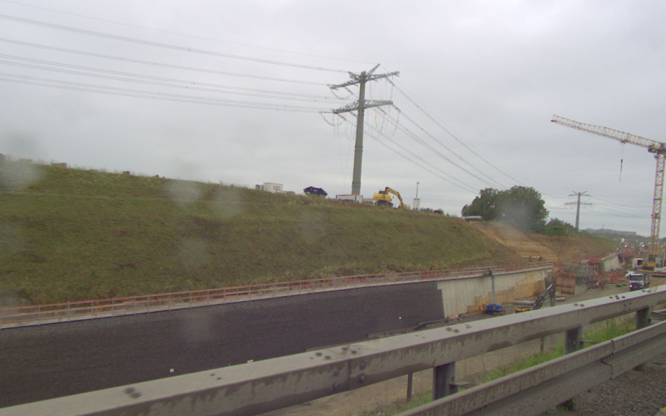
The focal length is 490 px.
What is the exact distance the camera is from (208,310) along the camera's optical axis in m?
43.5

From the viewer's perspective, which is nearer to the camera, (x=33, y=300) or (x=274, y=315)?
(x=33, y=300)

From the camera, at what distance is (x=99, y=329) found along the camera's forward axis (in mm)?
36788

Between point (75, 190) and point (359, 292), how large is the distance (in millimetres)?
34911

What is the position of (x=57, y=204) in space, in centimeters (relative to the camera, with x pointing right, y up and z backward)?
(-2796, 34, -4802)

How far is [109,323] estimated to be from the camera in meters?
37.4

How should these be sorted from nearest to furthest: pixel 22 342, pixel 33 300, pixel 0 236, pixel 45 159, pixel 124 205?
pixel 22 342
pixel 33 300
pixel 0 236
pixel 124 205
pixel 45 159

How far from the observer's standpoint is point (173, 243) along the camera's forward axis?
167ft

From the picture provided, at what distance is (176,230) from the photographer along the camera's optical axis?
53.1m

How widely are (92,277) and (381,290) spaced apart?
109 feet

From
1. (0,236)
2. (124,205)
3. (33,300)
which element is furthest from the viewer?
(124,205)

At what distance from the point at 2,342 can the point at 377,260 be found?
46.0 m

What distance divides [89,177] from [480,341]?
161 feet

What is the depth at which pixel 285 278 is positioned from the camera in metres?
53.5

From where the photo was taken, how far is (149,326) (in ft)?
130

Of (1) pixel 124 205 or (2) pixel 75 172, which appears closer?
(1) pixel 124 205

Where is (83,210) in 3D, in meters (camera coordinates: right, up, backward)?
(-25.88, -0.26, -49.09)

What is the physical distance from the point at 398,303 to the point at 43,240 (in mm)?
40831

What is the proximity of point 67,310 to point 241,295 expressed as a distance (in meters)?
15.6

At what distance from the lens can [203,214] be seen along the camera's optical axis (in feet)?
191

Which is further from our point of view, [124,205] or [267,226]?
[267,226]

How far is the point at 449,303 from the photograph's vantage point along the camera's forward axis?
70932 millimetres

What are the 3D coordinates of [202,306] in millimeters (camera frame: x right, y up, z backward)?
(-11775, -8542, -43194)
